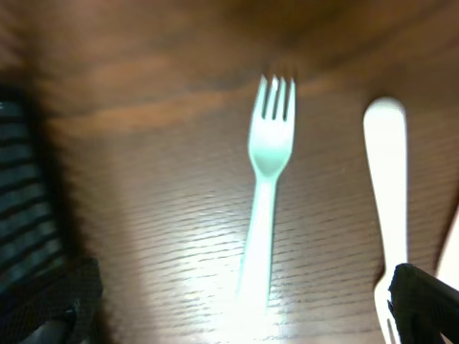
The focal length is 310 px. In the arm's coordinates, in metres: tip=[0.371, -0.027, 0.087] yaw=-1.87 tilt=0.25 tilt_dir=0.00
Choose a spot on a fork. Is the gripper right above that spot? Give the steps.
Fork: at (269, 163)
Where the gripper would land: (256, 194)
Error right in the image ≈ 0.008 m
Error up in the image ≈ 0.019 m
Image right, in the arm's axes = (cos(yaw), sin(yaw)) = (cos(-1.87), sin(-1.87)) = (-0.295, -0.956)
Image up, in the arm's axes = (-sin(yaw), cos(yaw)) = (0.956, -0.295)
Move = error right × image right + error up × image up = 0.008 × (-0.295, -0.956) + 0.019 × (0.956, -0.295) = (0.016, -0.013) m
New position = tip + move = (0.371, -0.027) + (0.016, -0.013) = (0.387, -0.040) m
Length of the move = √(0.016² + (-0.013)²) = 0.021 m
Lined up (within 0.02 m)? 0.021 ≥ 0.02, so no
